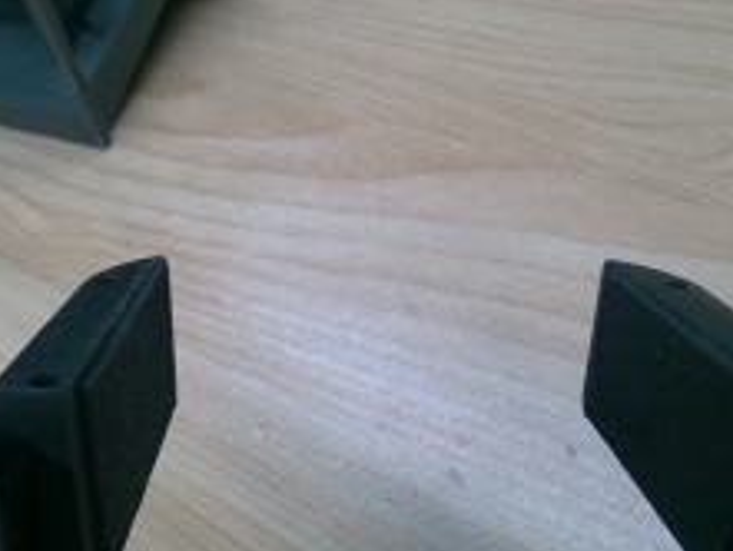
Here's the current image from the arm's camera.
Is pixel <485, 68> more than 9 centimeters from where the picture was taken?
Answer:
yes
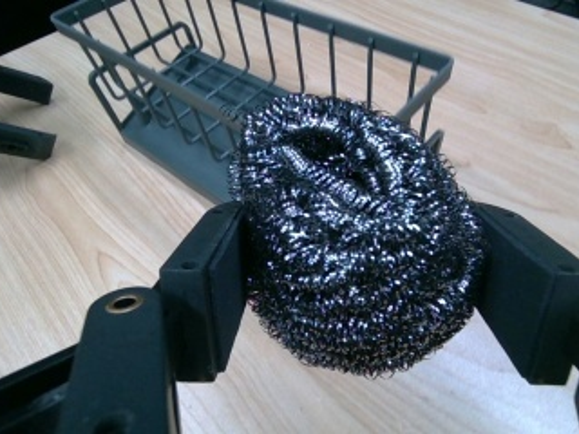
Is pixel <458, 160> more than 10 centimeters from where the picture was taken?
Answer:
yes
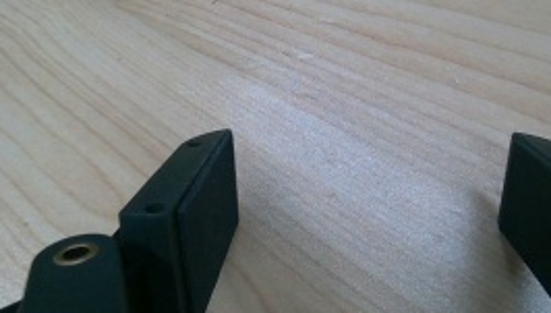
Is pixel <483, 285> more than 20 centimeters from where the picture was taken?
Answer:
no
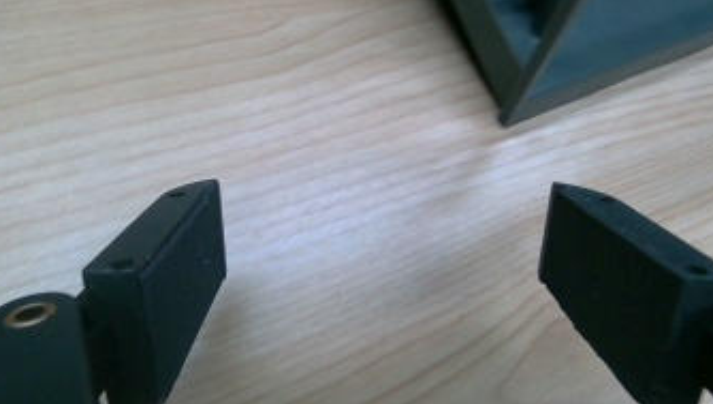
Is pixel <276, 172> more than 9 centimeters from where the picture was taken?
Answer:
yes
